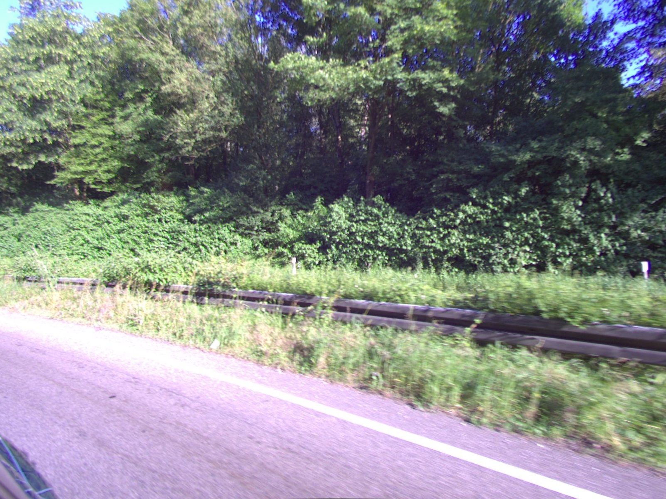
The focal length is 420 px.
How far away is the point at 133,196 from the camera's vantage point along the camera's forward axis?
34670mm

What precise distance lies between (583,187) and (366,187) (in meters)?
12.4

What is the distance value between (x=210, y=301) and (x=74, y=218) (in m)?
31.1

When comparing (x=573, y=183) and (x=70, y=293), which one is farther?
(x=573, y=183)

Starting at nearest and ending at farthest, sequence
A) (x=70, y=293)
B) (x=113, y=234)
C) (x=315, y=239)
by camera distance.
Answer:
(x=70, y=293) < (x=315, y=239) < (x=113, y=234)

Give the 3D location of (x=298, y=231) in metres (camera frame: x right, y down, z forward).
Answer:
(-1.89, -0.98, 22.94)

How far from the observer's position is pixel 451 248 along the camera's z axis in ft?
51.8

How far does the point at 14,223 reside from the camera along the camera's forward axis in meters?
39.6

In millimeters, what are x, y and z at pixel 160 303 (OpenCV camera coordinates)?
(-3471, 1054, 8405)

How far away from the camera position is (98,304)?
896 centimetres

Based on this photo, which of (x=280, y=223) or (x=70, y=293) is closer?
(x=70, y=293)

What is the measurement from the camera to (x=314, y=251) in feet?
67.4

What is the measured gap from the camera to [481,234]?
1532cm

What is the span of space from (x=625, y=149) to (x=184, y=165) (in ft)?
96.8

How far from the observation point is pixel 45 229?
33.9 m

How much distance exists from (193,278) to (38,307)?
175 inches

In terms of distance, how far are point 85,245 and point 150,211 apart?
6386mm

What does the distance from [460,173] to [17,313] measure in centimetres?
1603

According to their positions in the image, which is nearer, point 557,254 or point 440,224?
point 557,254

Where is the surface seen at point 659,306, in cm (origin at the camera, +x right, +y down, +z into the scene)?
(291, 49, 364)

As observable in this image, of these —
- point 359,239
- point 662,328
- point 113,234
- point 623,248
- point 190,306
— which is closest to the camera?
point 662,328

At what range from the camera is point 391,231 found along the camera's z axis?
17.9m

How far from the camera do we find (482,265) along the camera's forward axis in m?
14.8
